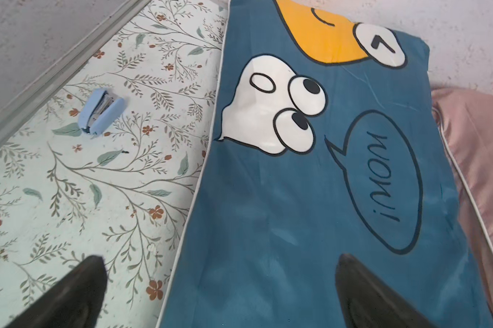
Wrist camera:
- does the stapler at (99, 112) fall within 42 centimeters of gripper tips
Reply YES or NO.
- YES
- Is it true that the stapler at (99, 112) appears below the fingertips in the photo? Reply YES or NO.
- NO
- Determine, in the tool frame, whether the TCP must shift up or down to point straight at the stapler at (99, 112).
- down
